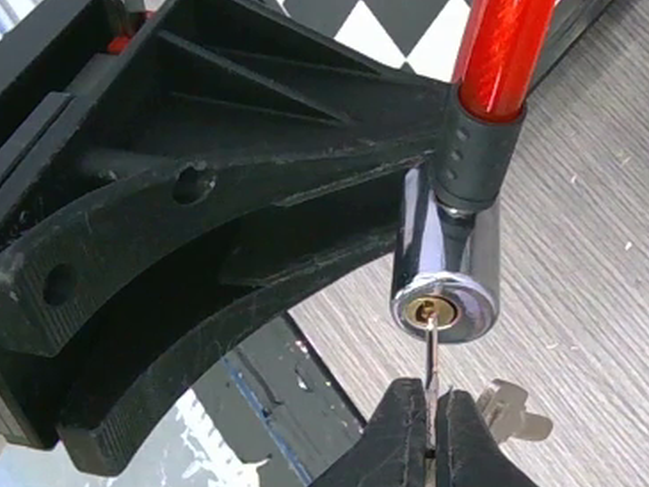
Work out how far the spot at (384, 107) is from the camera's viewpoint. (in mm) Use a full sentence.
From the lens, the spot at (384, 107) is about 190 millimeters away.
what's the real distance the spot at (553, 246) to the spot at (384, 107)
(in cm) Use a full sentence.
Between the spot at (553, 246) and the spot at (384, 107), the distance is 14.6 centimeters.
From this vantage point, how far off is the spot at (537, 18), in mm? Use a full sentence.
The spot at (537, 18) sits 137 millimeters from the camera.
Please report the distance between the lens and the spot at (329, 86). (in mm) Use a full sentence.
The range from the camera to the spot at (329, 86) is 195 millimeters.
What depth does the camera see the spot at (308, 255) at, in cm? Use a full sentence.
The distance from the camera to the spot at (308, 255) is 19.6 centimeters.
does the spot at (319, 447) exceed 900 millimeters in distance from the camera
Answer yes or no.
no
